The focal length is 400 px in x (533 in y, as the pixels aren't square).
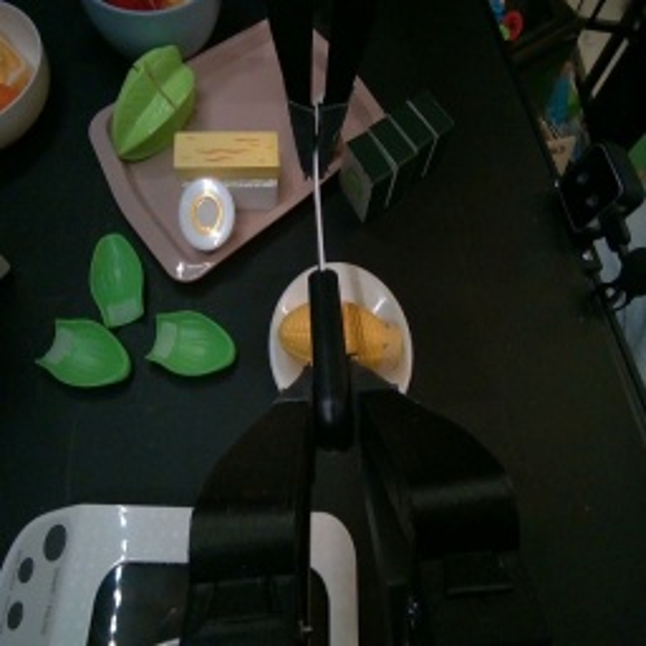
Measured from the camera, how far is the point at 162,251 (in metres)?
0.271

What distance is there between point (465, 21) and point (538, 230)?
18.8 centimetres

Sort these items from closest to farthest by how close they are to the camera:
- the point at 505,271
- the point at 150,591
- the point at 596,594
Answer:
the point at 150,591
the point at 596,594
the point at 505,271

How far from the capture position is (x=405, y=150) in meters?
0.286

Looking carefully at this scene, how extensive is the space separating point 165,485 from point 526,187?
0.323 meters

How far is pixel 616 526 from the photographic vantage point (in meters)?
0.251

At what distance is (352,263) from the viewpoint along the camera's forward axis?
29.2 cm

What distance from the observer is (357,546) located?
23.1cm

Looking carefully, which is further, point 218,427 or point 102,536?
point 218,427

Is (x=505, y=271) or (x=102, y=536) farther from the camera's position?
(x=505, y=271)

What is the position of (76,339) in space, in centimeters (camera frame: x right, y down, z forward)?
(-15.5, 0.6, 24.6)

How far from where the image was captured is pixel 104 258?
10.45 inches

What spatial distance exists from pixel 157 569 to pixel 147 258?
0.157m

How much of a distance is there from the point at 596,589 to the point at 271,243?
10.54 inches

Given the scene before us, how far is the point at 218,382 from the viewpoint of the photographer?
0.833ft

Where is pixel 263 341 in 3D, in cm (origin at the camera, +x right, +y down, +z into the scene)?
(-4.1, 0.8, 26.6)

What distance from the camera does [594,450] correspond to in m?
0.265

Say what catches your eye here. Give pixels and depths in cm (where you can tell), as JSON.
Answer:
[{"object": "yellow corn", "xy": [359, 336]}, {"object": "knife", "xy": [321, 215]}, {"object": "pink tray", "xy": [251, 89], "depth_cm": 33.2}, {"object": "small white plate", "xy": [336, 281]}]
